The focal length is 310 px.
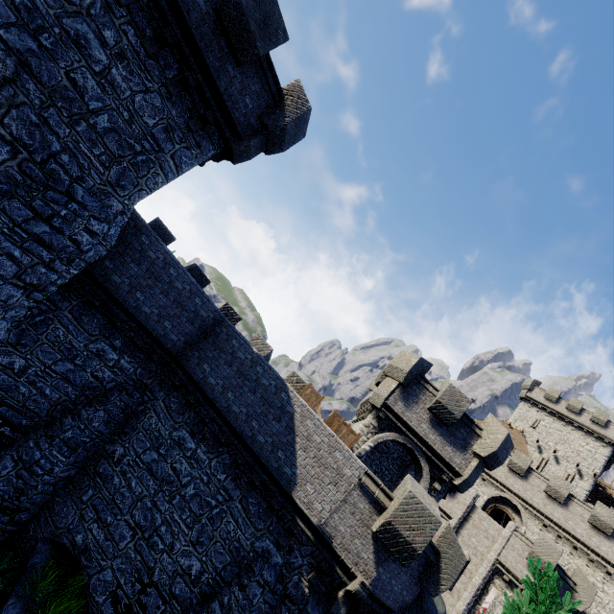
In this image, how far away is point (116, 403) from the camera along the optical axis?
11992 mm

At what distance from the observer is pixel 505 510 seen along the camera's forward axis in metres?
27.2

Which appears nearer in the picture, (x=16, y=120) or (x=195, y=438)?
(x=16, y=120)

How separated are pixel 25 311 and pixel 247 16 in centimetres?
1034

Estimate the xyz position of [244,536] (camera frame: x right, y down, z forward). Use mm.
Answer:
(-2196, 8028, 10727)

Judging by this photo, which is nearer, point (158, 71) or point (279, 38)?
point (158, 71)

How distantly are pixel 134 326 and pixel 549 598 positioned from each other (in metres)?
14.0

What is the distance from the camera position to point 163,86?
8.75 m

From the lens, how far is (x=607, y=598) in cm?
2172

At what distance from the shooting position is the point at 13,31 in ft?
22.3

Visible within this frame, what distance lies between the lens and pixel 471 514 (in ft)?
79.7

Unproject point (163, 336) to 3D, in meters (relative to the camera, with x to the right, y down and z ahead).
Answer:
(-5.78, 1.18, 12.37)

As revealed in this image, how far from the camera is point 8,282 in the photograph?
7883mm

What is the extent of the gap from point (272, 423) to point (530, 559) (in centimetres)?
805

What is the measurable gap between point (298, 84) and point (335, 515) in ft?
49.2

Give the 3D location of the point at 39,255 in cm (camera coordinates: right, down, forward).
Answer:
(-708, -136, 813)

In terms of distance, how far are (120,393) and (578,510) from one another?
3467 cm

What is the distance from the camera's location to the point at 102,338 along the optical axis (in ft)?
38.6

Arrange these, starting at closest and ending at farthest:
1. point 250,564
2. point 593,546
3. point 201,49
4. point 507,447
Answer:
point 201,49 → point 250,564 → point 507,447 → point 593,546

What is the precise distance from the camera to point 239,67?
366 inches

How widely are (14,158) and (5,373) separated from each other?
7.38 meters

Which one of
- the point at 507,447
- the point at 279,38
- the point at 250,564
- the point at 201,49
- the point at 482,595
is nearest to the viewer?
the point at 201,49
